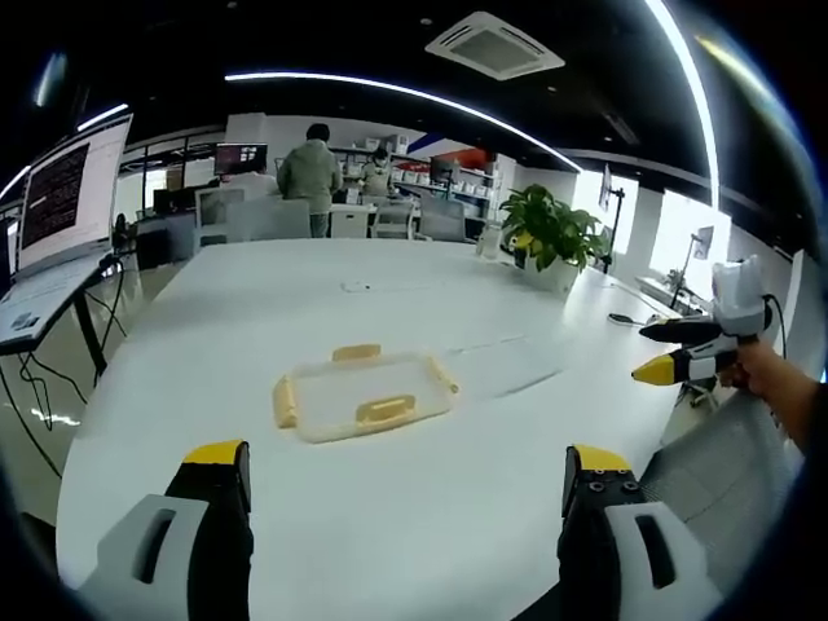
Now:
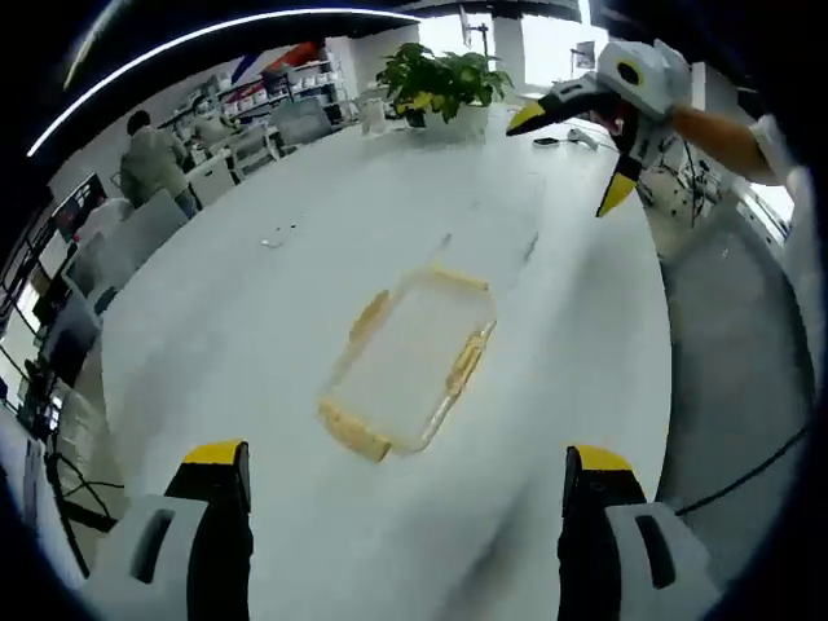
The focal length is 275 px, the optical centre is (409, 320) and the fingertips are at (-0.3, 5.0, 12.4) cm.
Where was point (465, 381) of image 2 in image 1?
[380, 429]
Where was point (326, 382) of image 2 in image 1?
[298, 370]
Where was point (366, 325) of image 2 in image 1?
[351, 359]
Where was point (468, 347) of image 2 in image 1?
[392, 402]
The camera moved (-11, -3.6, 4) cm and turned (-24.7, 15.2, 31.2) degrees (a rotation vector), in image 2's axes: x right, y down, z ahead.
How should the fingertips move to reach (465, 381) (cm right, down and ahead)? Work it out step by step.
Match in image 1: (380, 429)
Lens distortion: small
With the camera's turn undone = (380, 429) rotated by (24.7, -15.2, -31.2) degrees = (339, 330)
Disparity in x = 339 − 465 = -126 px
Pixels from centre = 339 − 409 = -70 px
Depth = (focal length × move right − pixels from centre × move ahead) / disparity = (275 × (-11) − (-70) × 4) / (-126) = (-3025 − (-280)) / (-126) = -2745 / (-126) = 21.8 cm
Right of the camera = (x − centre x) × depth / focal length = (465 − 409) × 21.8 / 275 = 4.4 cm
Down from the camera = (y − centre y) × depth / focal length = (381 − 320) × 21.8 / 275 = 4.8 cm
From the fingertips = (right, down, depth) − fingertips = (4.4, 4.8, 21.8) − (-0.3, 5.0, 12.4) = (4.7, -0.2, 9.4) cm
Would closing now pinch that exact spot? no
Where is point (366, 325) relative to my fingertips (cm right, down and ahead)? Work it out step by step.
Match in image 1: (351, 359)
Lens distortion: small
With the camera's turn undone = (351, 359) rotated by (24.7, -15.2, -31.2) degrees = (269, 290)
Disparity in x = 269 − 366 = -97 px
Pixels from centre = 269 − 409 = -140 px
Depth = (focal length × move right − pixels from centre × move ahead) / disparity = (275 × (-11) − (-140) × 4) / (-97) = (-3025 − (-560)) / (-97) = -2465 / (-97) = 25.4 cm
Right of the camera = (x − centre x) × depth / focal length = (366 − 409) × 25.4 / 275 = -4.0 cm
Down from the camera = (y − centre y) × depth / focal length = (325 − 320) × 25.4 / 275 = 0.5 cm
From the fingertips = (right, down, depth) − fingertips = (-4.0, 0.5, 25.4) − (-0.3, 5.0, 12.4) = (-3.7, -4.5, 13.0) cm
Would closing now pinch that exact spot? no
